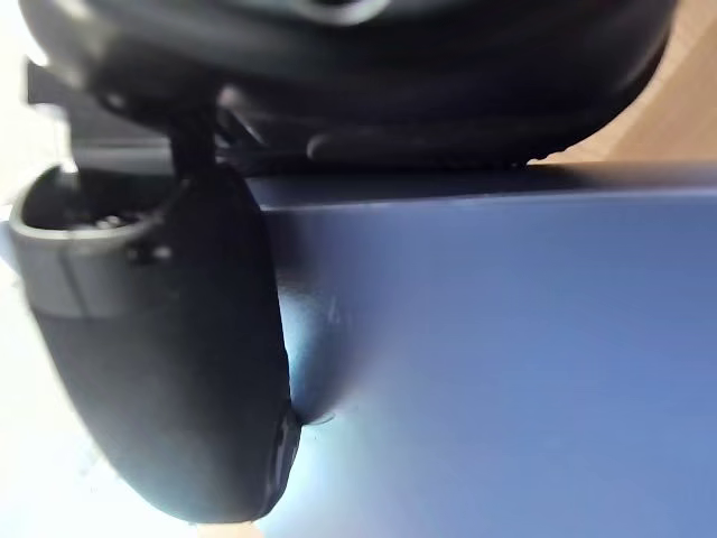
The vector from the surface at (374, 361) to the surface at (454, 224) has a length of 1.4 inches.
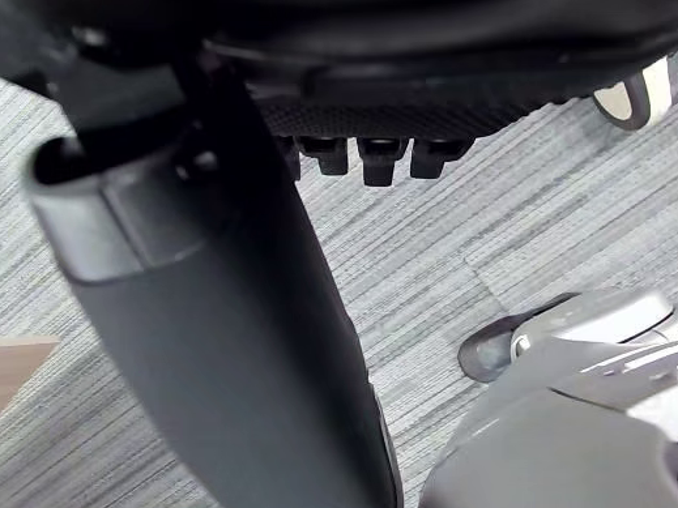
The vector from the surface at (508, 41) to the surface at (527, 203) has a length of 22.5 inches.
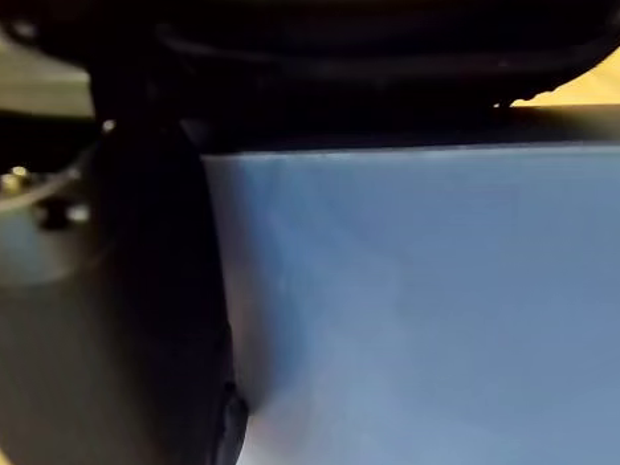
The vector from the surface at (294, 282) to the surface at (359, 81) has a length of 1.3 inches.
